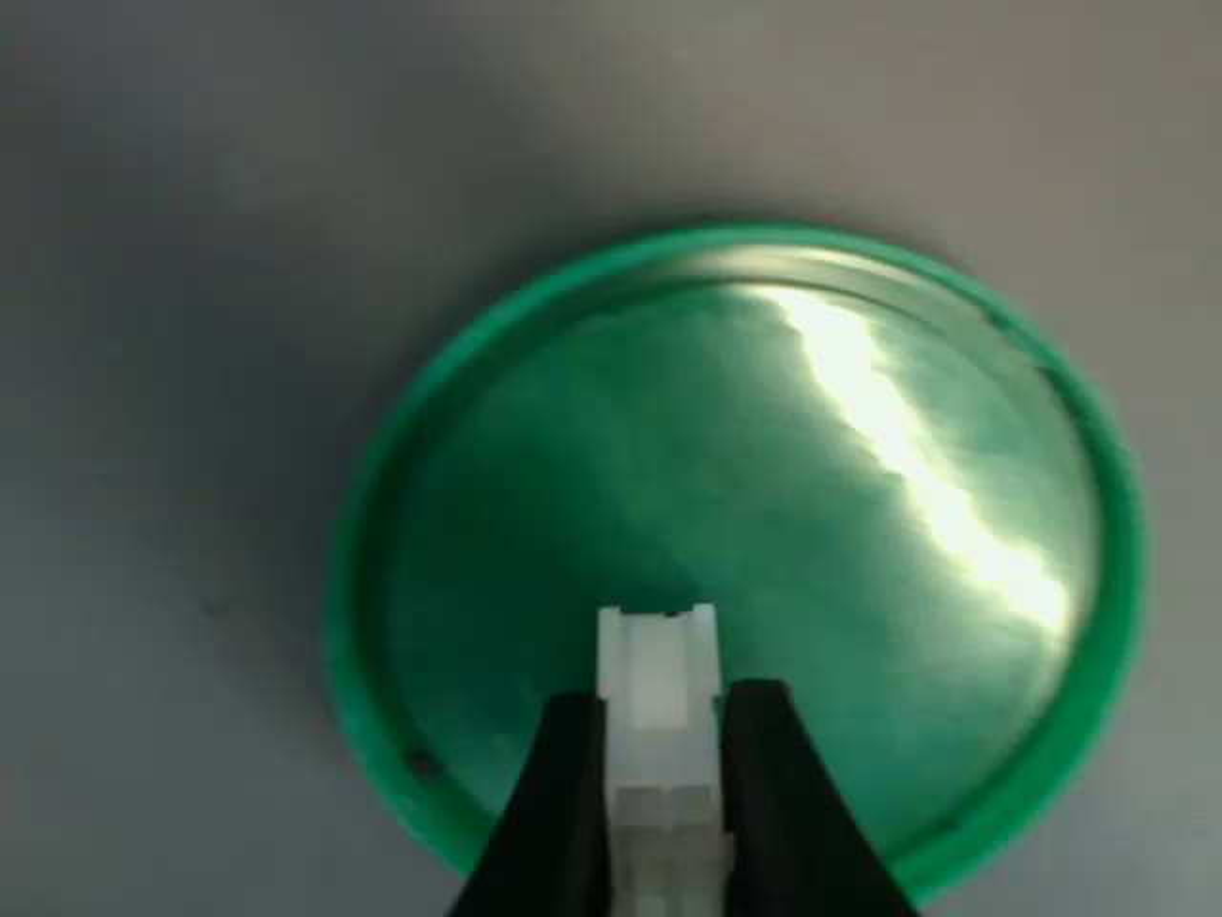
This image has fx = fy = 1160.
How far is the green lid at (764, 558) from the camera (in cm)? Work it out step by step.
Actual size ≈ 8.8 cm
Opposite edges: (338, 534), (1141, 581)
Size in pixels = sqrt((1141 - 338)^2 + (581 - 534)^2) = 804 px
Distance = focal length * actual size / size in pixels = 1160 * 8.8 / 804 = 12.7 cm
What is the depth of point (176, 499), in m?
0.121
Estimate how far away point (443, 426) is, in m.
0.122
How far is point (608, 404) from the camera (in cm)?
12.2
